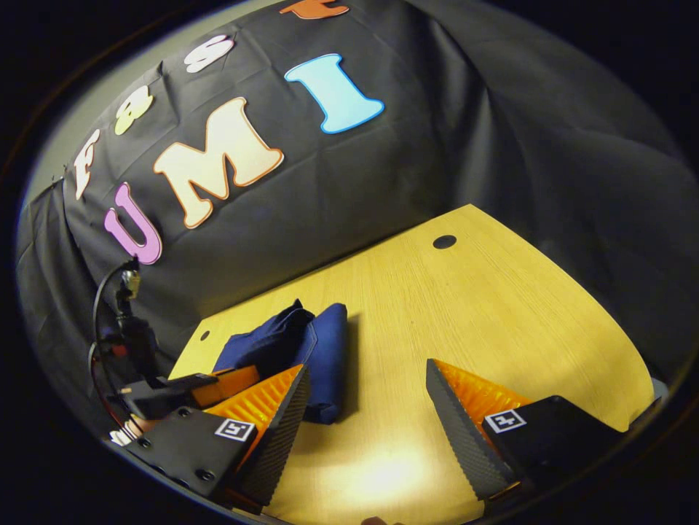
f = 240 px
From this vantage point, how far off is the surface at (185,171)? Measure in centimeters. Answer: Maybe 49.4 cm.
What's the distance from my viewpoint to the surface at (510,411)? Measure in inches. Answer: Roughly 2.4 in.
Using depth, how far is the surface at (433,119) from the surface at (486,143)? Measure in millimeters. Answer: Close to 168 mm.
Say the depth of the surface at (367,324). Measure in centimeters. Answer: The surface at (367,324) sits about 40.2 cm away.
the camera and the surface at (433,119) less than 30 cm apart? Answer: No
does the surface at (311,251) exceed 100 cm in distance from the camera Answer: No
